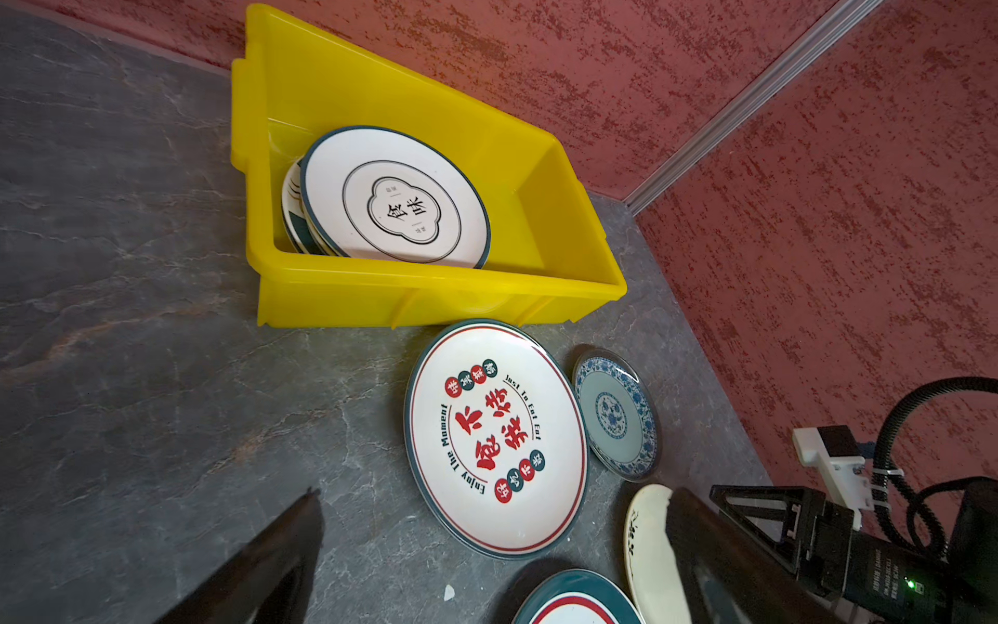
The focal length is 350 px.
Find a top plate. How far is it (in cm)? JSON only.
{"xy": [393, 204], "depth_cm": 34.1}
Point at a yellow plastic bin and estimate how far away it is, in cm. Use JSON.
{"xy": [310, 85], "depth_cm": 33.5}
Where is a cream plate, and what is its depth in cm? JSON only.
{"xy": [649, 557], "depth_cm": 37.3}
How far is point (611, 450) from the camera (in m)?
0.412
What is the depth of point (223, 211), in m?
0.293
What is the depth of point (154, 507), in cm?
19.7
